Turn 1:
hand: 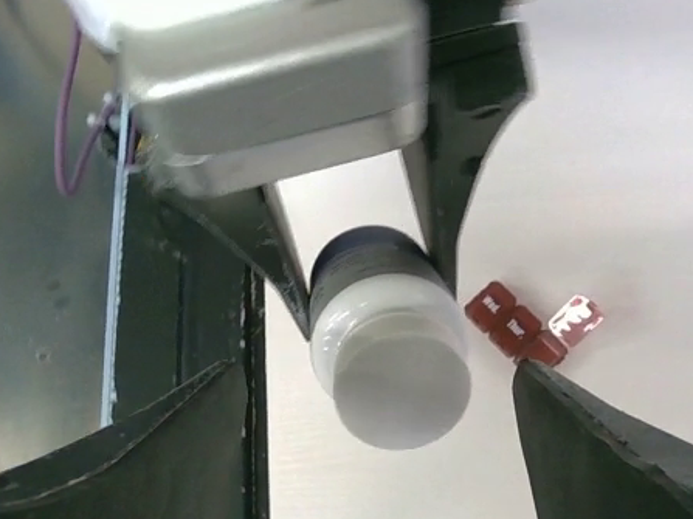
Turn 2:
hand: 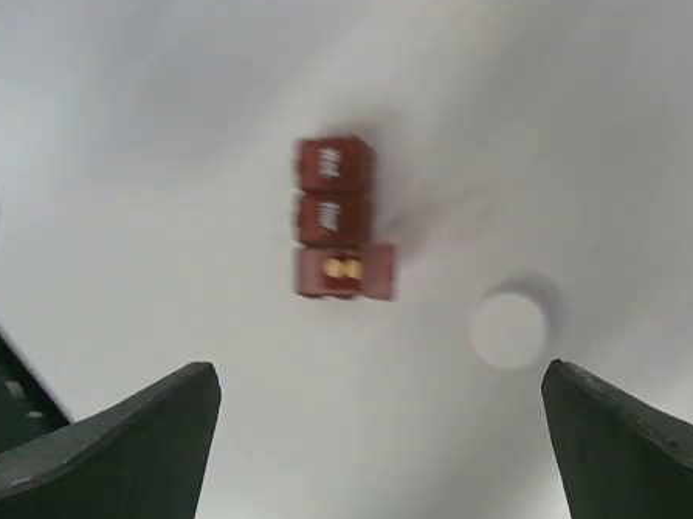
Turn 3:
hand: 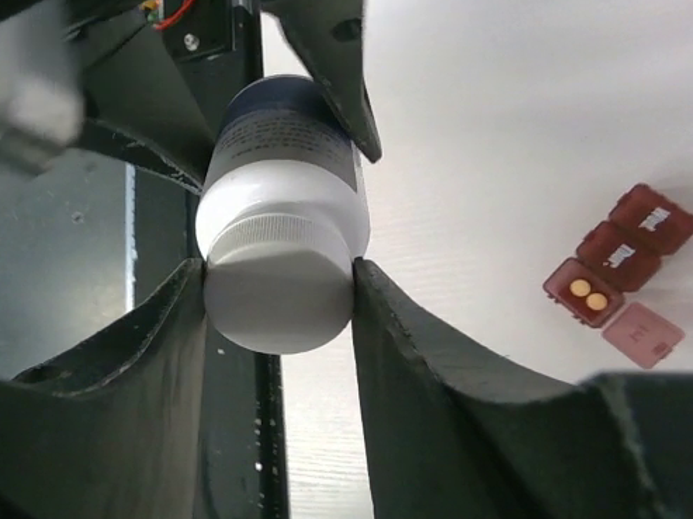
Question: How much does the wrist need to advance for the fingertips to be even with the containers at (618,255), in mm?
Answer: 98 mm

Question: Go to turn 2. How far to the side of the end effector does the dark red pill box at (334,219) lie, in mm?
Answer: left 25 mm

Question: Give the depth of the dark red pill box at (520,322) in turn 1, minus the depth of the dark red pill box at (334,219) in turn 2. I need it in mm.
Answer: 178 mm

